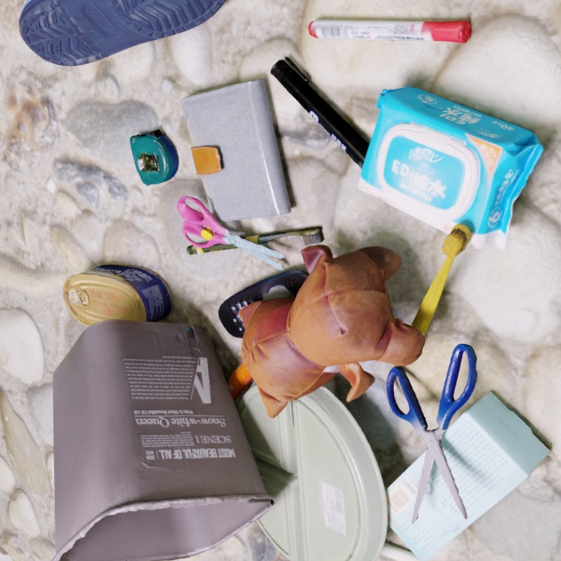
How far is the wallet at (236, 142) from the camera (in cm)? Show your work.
Edges: (222, 86), (251, 219)
Actual span across the line of sight ≈ 13.3 cm
Apparent span = √((251 - 222)² + (219 - 86)²) = 136 px
Focal length ≈ 820 px
Distance = focal length × actual span / apparent span = 820 × 13.3 / 136 = 80.2 cm
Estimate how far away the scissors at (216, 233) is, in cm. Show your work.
Edges: (178, 199), (284, 267)
Actual span across the line of sight ≈ 12.8 cm
Apparent span = √((284 - 178)² + (267 - 199)²) = 126 px
Distance = focal length × actual span / apparent span = 820 × 12.8 / 126 = 83.3 cm
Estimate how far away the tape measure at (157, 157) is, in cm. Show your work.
Edges: (148, 132), (162, 183)
Actual span across the line of sight ≈ 5.7 cm
Apparent span = √((162 - 148)² + (183 - 132)²) = 53 px
Distance = focal length × actual span / apparent span = 820 × 5.7 / 53 = 88.2 cm
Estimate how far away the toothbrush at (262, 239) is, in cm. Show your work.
Edges: (186, 250), (323, 234)
Actual span across the line of sight ≈ 14.3 cm
Apparent span = √((323 - 186)² + (250 - 234)²) = 138 px
Distance = focal length × actual span / apparent span = 820 × 14.3 / 138 = 85.0 cm
